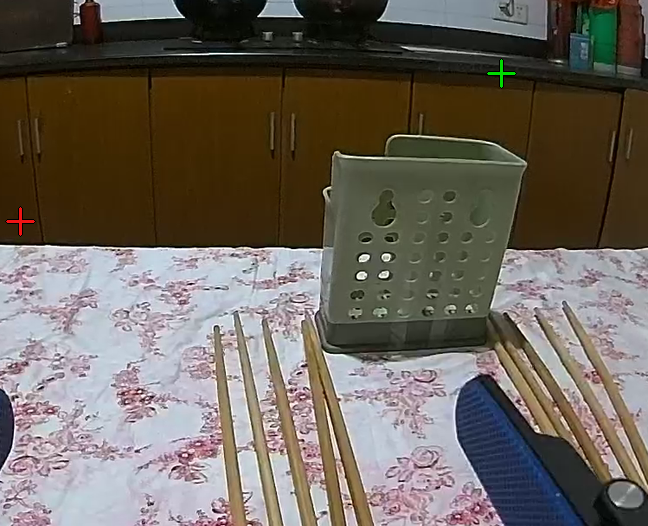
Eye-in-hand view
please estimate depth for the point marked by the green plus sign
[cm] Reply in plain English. The distance from the camera to the point marked by the green plus sign is 153 cm.
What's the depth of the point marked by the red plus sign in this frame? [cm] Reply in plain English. The range from the camera to the point marked by the red plus sign is 151 cm.
